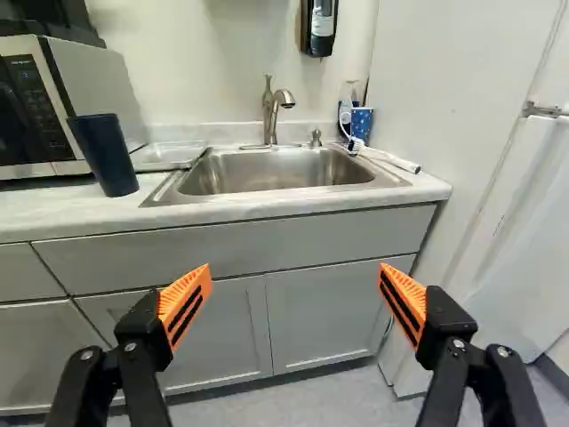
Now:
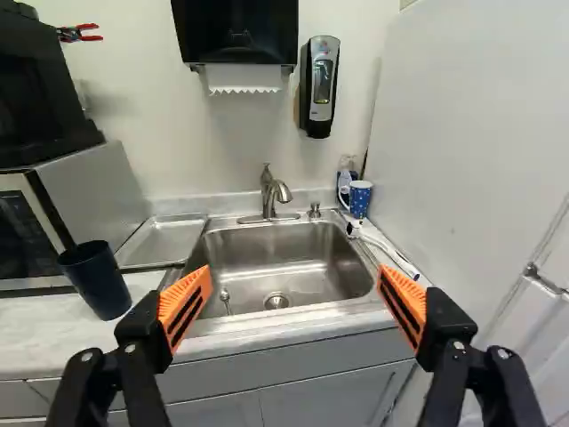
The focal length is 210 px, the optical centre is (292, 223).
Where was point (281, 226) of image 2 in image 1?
[282, 153]
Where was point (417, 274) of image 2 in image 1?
[418, 167]
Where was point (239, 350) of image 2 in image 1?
[246, 216]
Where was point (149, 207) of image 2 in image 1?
[151, 133]
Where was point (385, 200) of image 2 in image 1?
[387, 121]
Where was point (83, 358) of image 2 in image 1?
on the gripper
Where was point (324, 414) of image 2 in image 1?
[327, 316]
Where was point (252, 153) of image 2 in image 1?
[253, 78]
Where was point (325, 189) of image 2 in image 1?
[326, 121]
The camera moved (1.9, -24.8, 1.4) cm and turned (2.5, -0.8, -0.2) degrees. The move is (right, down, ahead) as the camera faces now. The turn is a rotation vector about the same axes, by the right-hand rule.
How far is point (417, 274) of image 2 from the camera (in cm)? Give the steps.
In image 1: (418, 167)
Lens distortion: small
Without the rotation = (418, 167) rotated by (-2.5, 0.8, 0.2) degrees = (421, 177)
Disparity in y = 177 - 274 = -97 px
Pixels from centre = 177 - 223 = -46 px
Depth = (focal length × move down - pixels from centre × move ahead) / disparity = (210 × (-24.8) - (-46) × 1.4) / (-97) = (-5208 - (-64.4)) / (-97) = -5143.6 / (-97) = 53.0 cm
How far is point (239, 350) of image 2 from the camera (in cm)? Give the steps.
In image 1: (246, 216)
Lens distortion: small
Without the rotation = (246, 216) rotated by (-2.5, 0.8, 0.2) degrees = (249, 225)
Disparity in y = 225 - 350 = -125 px
Pixels from centre = 225 - 223 = 2 px
Depth = (focal length × move down - pixels from centre × move ahead) / disparity = (210 × (-24.8) - 2 × 1.4) / (-125) = (-5208 - 2.8) / (-125) = -5210.8 / (-125) = 41.7 cm
